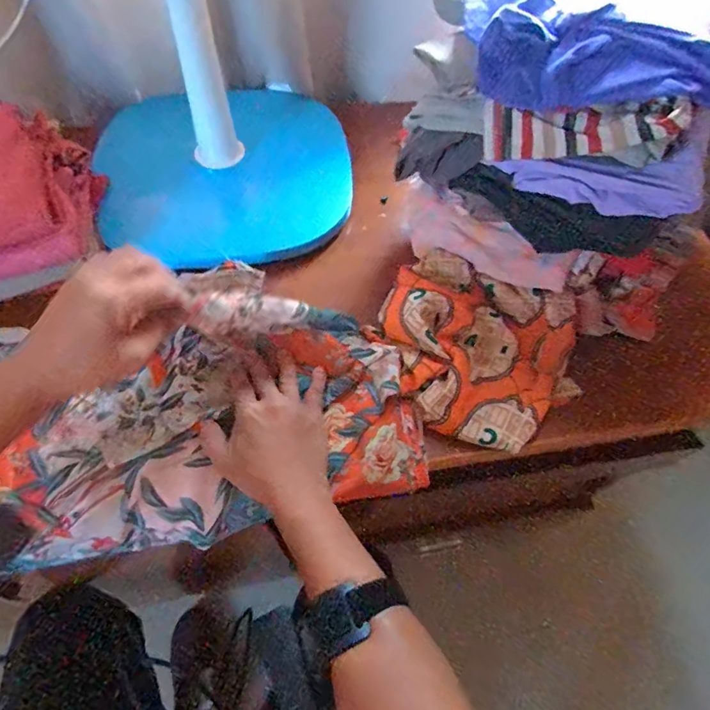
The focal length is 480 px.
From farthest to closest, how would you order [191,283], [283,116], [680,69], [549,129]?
[283,116], [191,283], [549,129], [680,69]

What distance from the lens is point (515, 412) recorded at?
43.5 centimetres

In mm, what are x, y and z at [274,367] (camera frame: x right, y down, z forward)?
(-77, 12, 458)

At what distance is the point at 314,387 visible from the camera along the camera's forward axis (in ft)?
1.452

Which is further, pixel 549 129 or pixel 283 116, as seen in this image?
pixel 283 116

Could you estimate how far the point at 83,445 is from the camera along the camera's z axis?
16.58 inches

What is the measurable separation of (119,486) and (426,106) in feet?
1.362

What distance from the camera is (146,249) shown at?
54.1 cm

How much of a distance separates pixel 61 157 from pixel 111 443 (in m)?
0.298

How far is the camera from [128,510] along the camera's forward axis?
15.49 inches

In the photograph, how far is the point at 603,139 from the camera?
1.155ft

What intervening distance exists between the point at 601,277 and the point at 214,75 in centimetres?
45.7

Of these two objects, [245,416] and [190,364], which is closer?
[245,416]

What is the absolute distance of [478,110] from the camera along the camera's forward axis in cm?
40.0

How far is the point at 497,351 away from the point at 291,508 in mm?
239

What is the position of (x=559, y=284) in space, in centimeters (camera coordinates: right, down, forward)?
(19.5, -6.7, 45.8)

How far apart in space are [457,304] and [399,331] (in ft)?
0.199

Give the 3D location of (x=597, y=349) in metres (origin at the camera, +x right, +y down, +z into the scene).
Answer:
(0.251, -0.006, 0.498)

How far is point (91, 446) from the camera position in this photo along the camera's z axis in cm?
41.9

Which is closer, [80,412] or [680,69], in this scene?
[680,69]

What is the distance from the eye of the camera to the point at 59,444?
0.421 m

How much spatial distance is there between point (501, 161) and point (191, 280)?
284 millimetres

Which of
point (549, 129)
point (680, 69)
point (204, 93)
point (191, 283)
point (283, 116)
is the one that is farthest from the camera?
point (283, 116)
